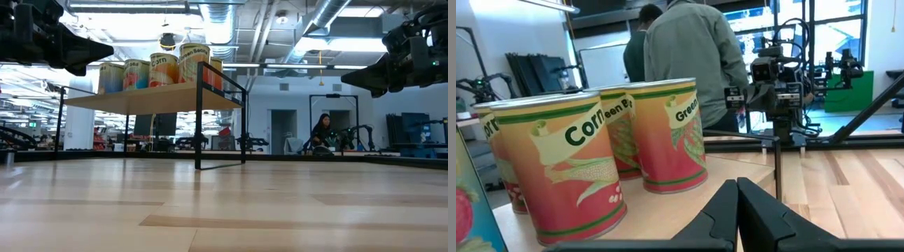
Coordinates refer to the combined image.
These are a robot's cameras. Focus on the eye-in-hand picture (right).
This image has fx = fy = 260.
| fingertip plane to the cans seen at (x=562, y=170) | 55 mm |
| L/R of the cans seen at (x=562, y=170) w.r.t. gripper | left |
